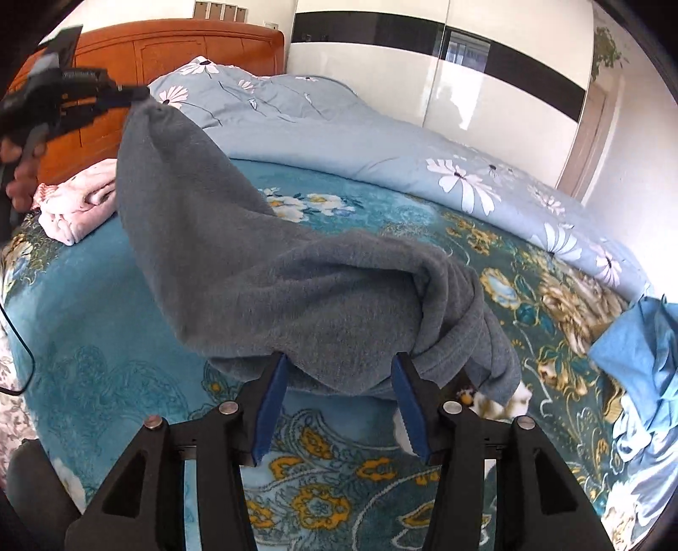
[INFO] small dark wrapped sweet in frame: no
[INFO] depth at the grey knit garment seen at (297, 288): 135 millimeters
